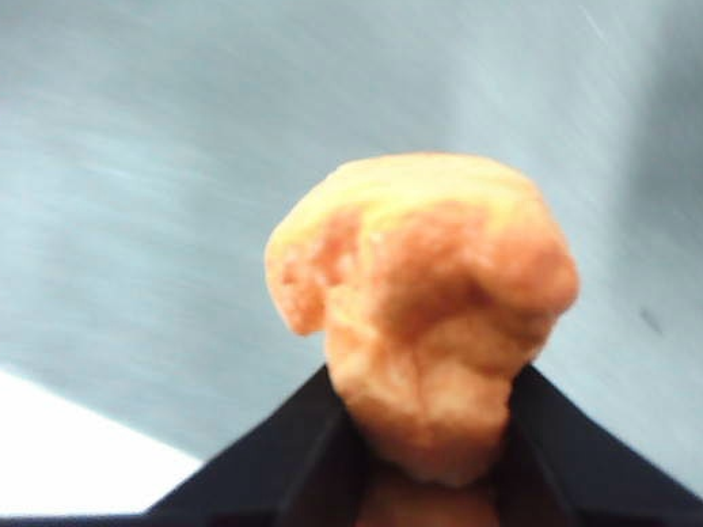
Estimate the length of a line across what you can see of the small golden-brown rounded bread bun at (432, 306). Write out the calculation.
Physical size: about 3.8 cm
Edges: (331, 378), (554, 221)
Apparent size = sqrt((554 - 331)^2 + (378 - 221)^2) = 273 px
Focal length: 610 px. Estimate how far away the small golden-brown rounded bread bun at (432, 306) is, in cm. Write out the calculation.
Depth = focal length * physical size / apparent size = 610 * 3.8 / 273 = 8.5 cm
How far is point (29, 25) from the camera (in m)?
0.380
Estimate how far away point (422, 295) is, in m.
0.079
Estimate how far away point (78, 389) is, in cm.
36.2
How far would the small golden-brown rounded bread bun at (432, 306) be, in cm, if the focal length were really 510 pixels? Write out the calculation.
Depth = focal length * physical size / apparent size = 510 * 3.8 / 273 = 7.1 cm
